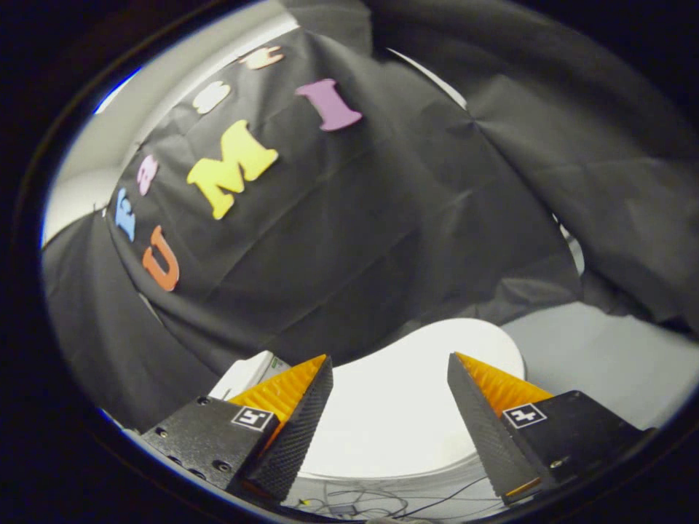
Q: Which is more close to camera, the point at (510, 314) or the point at (236, 349)?
A) the point at (236, 349)
B) the point at (510, 314)
A: B)
Q: Which is more close to camera, the black cloth wall at (357, 240) or the point at (512, 116)?
A) the point at (512, 116)
B) the black cloth wall at (357, 240)
A: A)
Q: Which is more close to camera, the point at (461, 172) or the point at (480, 284)?
A) the point at (461, 172)
B) the point at (480, 284)
A: A)
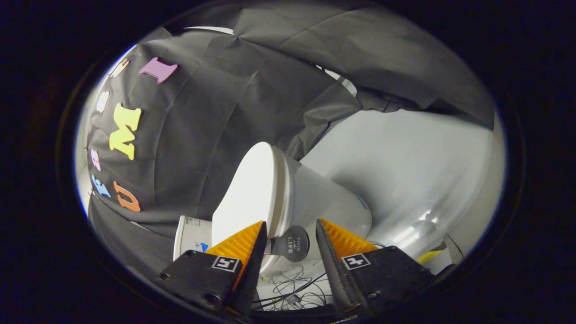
Q: Which is more close to camera, the point at (204, 84) or the point at (392, 162)?
A) the point at (392, 162)
B) the point at (204, 84)
A: A)
Q: Which is more close to camera, the point at (301, 114) or the point at (213, 84)?
A) the point at (301, 114)
B) the point at (213, 84)
A: B)
Q: Which is more close to camera, the point at (200, 240) or the point at (196, 181)?
A) the point at (196, 181)
B) the point at (200, 240)
A: B)
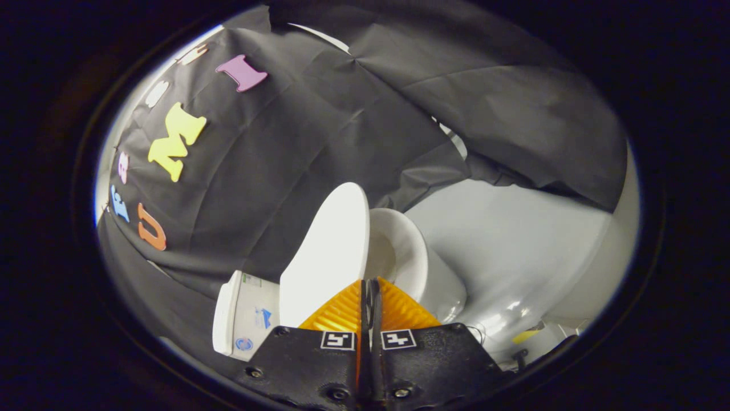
Q: Which is more close to camera, the point at (461, 184) or the tank at (246, 317)?
A) the tank at (246, 317)
B) the point at (461, 184)
A: A)
Q: Which is more close to camera, the point at (220, 212) or the point at (510, 148)?
A) the point at (220, 212)
B) the point at (510, 148)
A: B)
Q: Which is more close to camera, the point at (269, 326) or the point at (487, 166)?
A) the point at (487, 166)
B) the point at (269, 326)
A: B)
